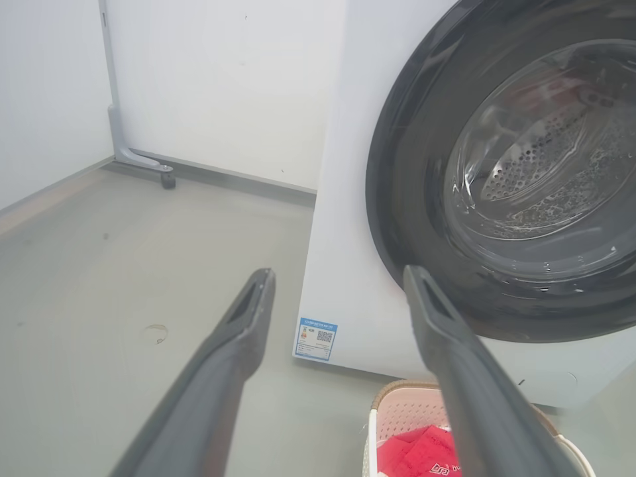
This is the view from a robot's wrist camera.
Which is the more distant of the surface at (388, 456) and the surface at (182, 73)?
Answer: The surface at (182, 73)
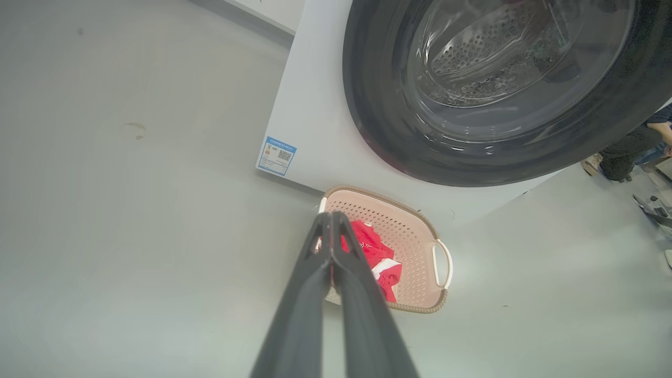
Which is the more distant of the basket located at (409, 237) and the surface at (588, 210)?
Answer: The surface at (588, 210)
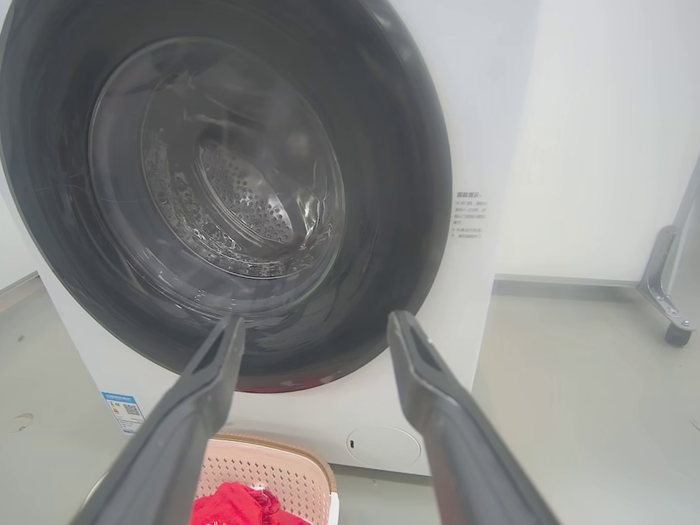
Which is the more distant of the surface at (323, 113) and the surface at (586, 155)?
Answer: The surface at (586, 155)
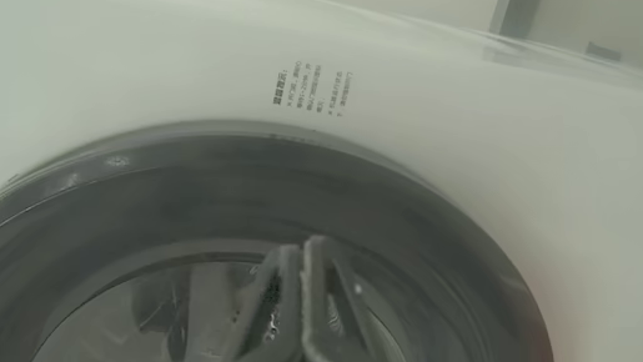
Which is the more distant of the surface at (64, 70) and the surface at (574, 146)?
Answer: The surface at (574, 146)
